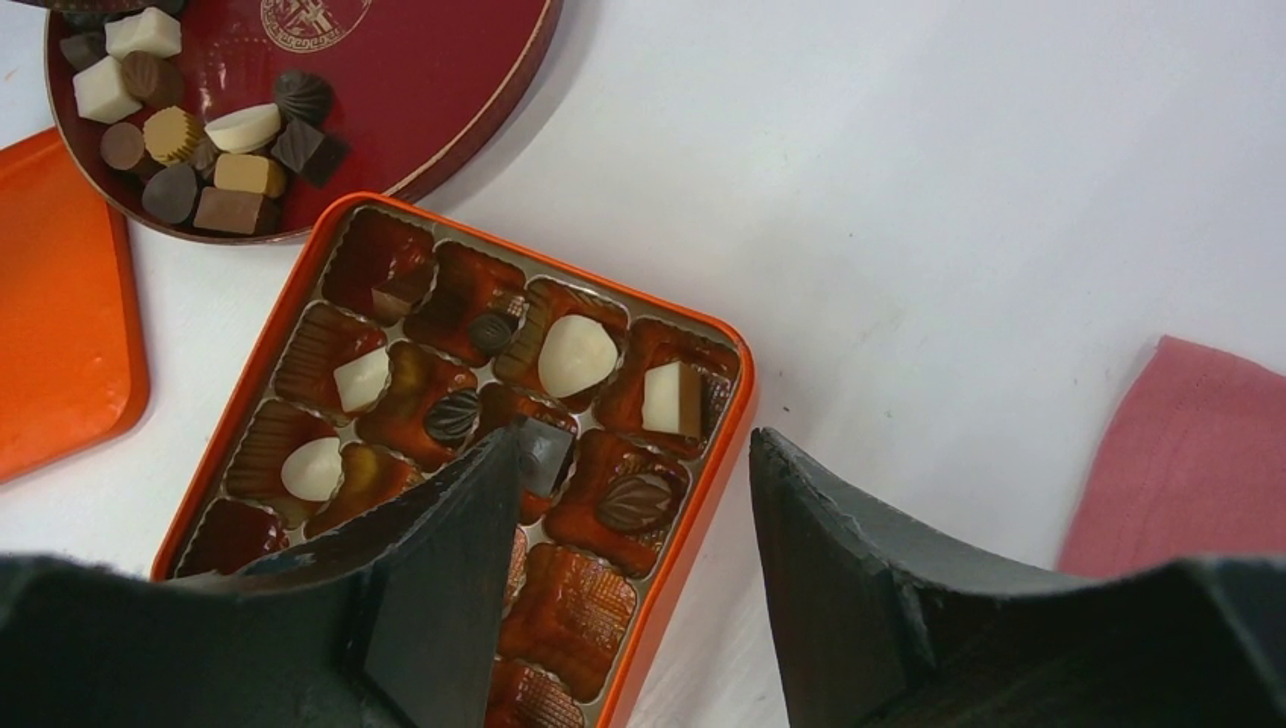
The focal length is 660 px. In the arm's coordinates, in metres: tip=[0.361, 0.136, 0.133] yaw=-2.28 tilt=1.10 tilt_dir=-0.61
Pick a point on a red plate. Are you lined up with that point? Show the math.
Red plate: at (426, 61)
Spot straight below the gripper: (686, 464)
Offset right in the image ≈ -0.131 m
Offset up in the image ≈ 0.203 m
Image right, in the arm's axes = (cos(yaw), sin(yaw)) = (cos(-2.28), sin(-2.28)) = (-0.651, -0.759)
Image up, in the arm's axes = (-sin(yaw), cos(yaw)) = (0.759, -0.651)
Move = offset right * image right + offset up * image up = -0.131 * (-0.651, -0.759) + 0.203 * (0.759, -0.651) = (0.239, -0.033) m
Target = tip + move = (0.361, 0.136) + (0.239, -0.033) = (0.600, 0.103) m
Distance to move = sqrt(0.239^2 + (-0.033)^2) = 0.241 m
Lined up (within 0.02 m)? 0.241 >= 0.02, so no
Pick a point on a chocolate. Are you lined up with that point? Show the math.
Chocolate: at (636, 507)
Spot straight below the gripper: (686, 464)
Offset right in the image ≈ -0.020 m
Offset up in the image ≈ -0.015 m
Image right, in the arm's axes = (cos(yaw), sin(yaw)) = (cos(-2.28), sin(-2.28)) = (-0.651, -0.759)
Image up, in the arm's axes = (-sin(yaw), cos(yaw)) = (0.759, -0.651)
Move = offset right * image right + offset up * image up = -0.020 * (-0.651, -0.759) + (-0.015) * (0.759, -0.651) = (0.002, 0.025) m
Target = tip + move = (0.361, 0.136) + (0.002, 0.025) = (0.363, 0.161) m
Distance to move = sqrt(0.002^2 + 0.025^2) = 0.025 m
Lined up (within 0.02 m)? 0.025 >= 0.02, so no
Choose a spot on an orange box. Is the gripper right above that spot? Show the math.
Orange box: at (381, 249)
Spot straight below the gripper: (686, 464)
Offset right in the image ≈ -0.126 m
Offset up in the image ≈ 0.090 m
Image right, in the arm's axes = (cos(yaw), sin(yaw)) = (cos(-2.28), sin(-2.28)) = (-0.651, -0.759)
Image up, in the arm's axes = (-sin(yaw), cos(yaw)) = (0.759, -0.651)
Move = offset right * image right + offset up * image up = -0.126 * (-0.651, -0.759) + 0.090 * (0.759, -0.651) = (0.150, 0.037) m
Target = tip + move = (0.361, 0.136) + (0.150, 0.037) = (0.511, 0.173) m
Distance to move = sqrt(0.150^2 + 0.037^2) = 0.154 m
Lined up (within 0.02 m)? 0.154 >= 0.02, so no
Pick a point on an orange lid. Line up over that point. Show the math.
Orange lid: at (73, 360)
Spot straight below the gripper: (686, 464)
Offset right in the image ≈ -0.327 m
Offset up in the image ≈ 0.058 m
Image right, in the arm's axes = (cos(yaw), sin(yaw)) = (cos(-2.28), sin(-2.28)) = (-0.651, -0.759)
Image up, in the arm's axes = (-sin(yaw), cos(yaw)) = (0.759, -0.651)
Move = offset right * image right + offset up * image up = -0.327 * (-0.651, -0.759) + 0.058 * (0.759, -0.651) = (0.257, 0.210) m
Target = tip + move = (0.361, 0.136) + (0.257, 0.210) = (0.618, 0.346) m
Distance to move = sqrt(0.257^2 + 0.210^2) = 0.332 m
Already lined up (within 0.02 m)? 0.332 >= 0.02, so no
